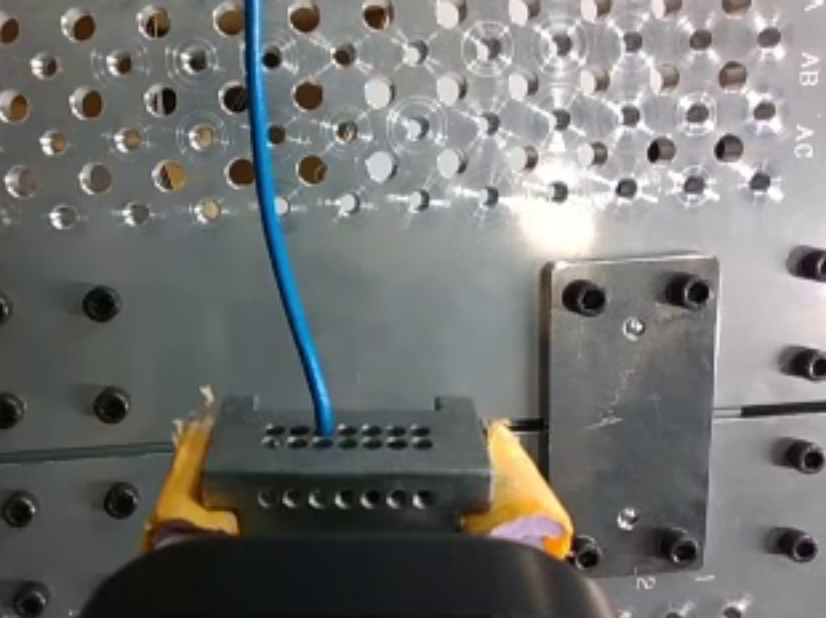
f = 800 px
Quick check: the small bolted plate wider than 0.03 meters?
yes
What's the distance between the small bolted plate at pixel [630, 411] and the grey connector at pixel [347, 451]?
0.15 meters
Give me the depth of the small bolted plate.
0.24 meters
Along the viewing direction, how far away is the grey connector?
0.12 meters
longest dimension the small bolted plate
0.10 meters
